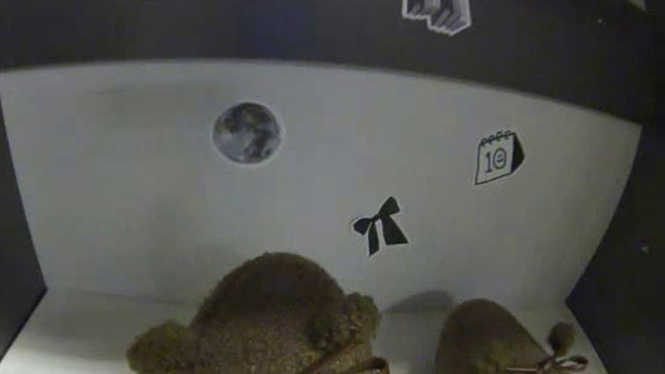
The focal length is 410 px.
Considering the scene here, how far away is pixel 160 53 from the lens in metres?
0.187

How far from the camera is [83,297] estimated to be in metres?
0.250

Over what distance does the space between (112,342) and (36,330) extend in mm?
59

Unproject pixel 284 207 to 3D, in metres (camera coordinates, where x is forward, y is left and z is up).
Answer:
(0.247, 0.029, -0.014)

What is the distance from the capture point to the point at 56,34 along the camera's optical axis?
165 mm

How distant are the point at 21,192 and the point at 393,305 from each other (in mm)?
295

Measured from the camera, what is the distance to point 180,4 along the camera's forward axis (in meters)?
0.178

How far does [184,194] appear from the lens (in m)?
0.229

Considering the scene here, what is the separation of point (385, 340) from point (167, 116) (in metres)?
0.232

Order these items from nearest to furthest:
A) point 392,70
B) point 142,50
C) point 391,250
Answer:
point 142,50, point 392,70, point 391,250

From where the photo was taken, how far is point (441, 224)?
0.915 feet

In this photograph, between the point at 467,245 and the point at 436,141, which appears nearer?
the point at 436,141

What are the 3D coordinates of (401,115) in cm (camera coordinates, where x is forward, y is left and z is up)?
(23.4, -4.3, 4.7)

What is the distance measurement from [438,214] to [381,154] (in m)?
0.069

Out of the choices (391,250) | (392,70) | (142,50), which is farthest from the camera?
(391,250)

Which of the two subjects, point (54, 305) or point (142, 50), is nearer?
point (142, 50)

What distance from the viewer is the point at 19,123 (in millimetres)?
182

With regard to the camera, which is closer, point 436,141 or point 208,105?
point 208,105

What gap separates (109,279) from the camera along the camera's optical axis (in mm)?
249

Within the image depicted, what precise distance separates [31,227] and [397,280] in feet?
0.896

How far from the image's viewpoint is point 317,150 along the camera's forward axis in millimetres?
233

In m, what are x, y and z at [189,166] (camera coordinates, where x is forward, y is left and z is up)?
(0.221, 0.082, 0.014)

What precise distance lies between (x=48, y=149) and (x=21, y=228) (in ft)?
0.237
